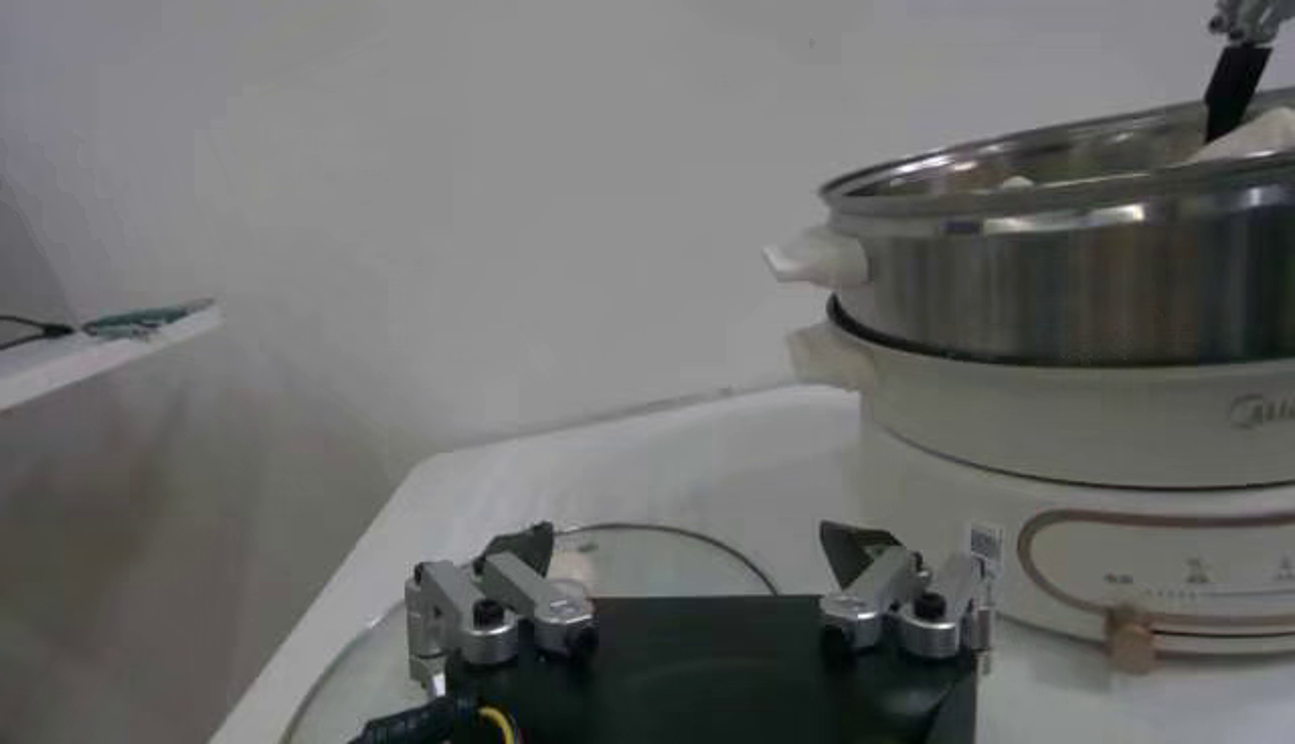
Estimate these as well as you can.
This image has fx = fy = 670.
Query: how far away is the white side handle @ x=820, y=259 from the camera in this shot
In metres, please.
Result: The white side handle @ x=820, y=259 sits about 0.338 metres away.
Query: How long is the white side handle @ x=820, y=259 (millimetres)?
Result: I'd put the white side handle @ x=820, y=259 at 54 millimetres.
